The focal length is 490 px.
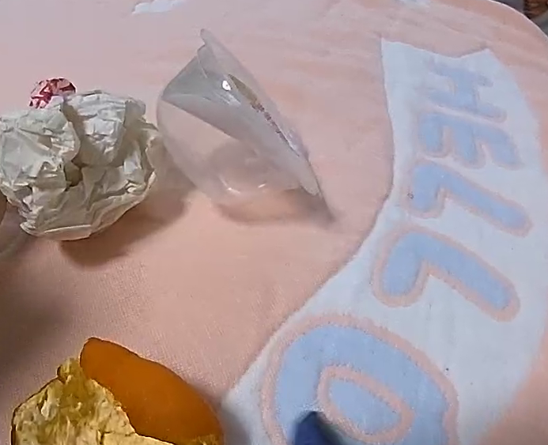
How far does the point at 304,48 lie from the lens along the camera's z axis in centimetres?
29.4

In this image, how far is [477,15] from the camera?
0.37 m

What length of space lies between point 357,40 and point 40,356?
27.1cm

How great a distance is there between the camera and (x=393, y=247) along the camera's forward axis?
0.566ft

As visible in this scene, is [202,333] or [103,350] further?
[202,333]

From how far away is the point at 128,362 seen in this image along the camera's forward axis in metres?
0.10

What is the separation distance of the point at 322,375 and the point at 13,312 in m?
0.10

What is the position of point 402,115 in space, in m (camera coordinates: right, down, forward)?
(0.068, -0.055, 0.241)

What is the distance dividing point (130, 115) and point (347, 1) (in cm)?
27.7

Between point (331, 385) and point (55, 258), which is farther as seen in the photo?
point (55, 258)

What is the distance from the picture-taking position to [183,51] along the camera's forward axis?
0.29 meters

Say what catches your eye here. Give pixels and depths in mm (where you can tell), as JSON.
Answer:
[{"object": "crumpled paper wad", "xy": [75, 163], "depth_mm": 140}, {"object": "clear plastic cup", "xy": [235, 134]}, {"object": "orange peel", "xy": [115, 435], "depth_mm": 99}]

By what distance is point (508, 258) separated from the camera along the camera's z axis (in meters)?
0.17

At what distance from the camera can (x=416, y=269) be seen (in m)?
0.17

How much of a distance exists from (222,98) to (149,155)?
0.104 feet

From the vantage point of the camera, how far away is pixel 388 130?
22.9 cm

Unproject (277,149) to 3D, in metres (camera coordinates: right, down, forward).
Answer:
(0.002, -0.025, 0.168)

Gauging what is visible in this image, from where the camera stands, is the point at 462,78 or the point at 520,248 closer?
the point at 520,248
